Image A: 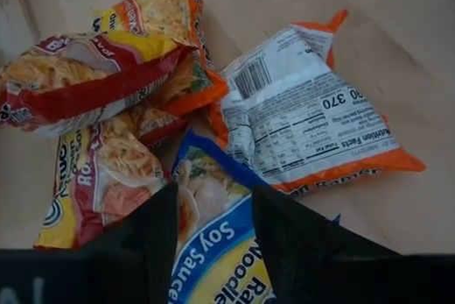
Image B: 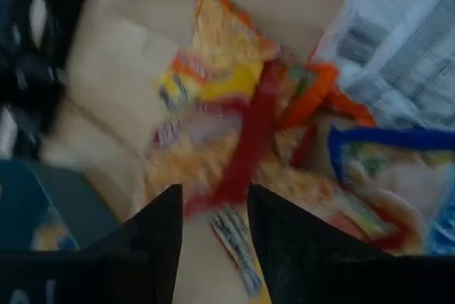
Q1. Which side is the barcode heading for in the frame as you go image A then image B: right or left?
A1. Right.

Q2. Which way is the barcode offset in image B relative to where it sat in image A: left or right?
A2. Right.

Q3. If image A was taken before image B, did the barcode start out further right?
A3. No.

